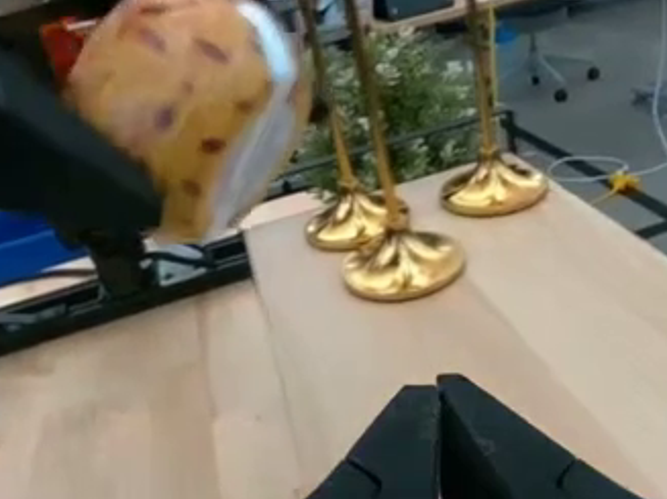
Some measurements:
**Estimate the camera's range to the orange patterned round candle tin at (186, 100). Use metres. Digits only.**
0.140

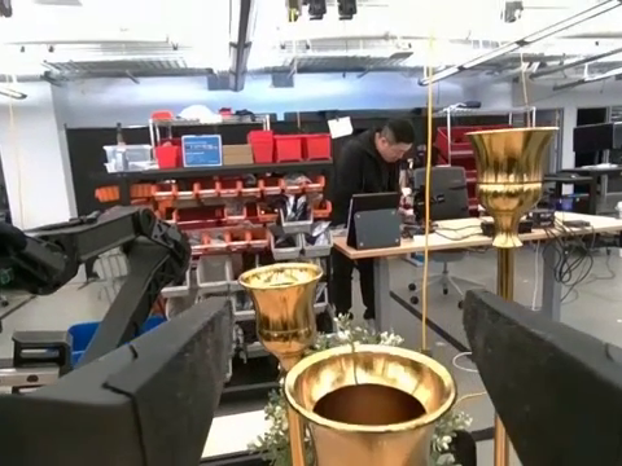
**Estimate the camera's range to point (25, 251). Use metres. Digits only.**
0.344

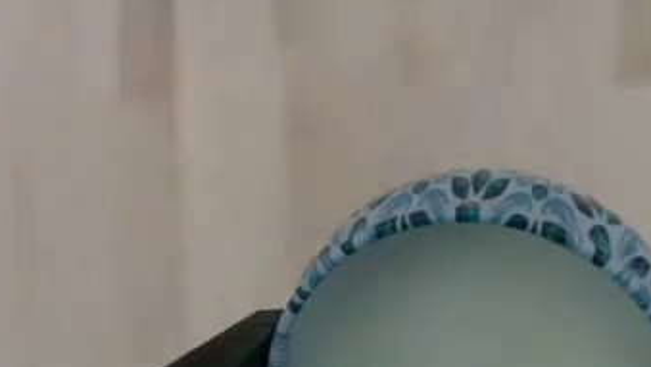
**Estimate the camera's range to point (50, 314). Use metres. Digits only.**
0.298

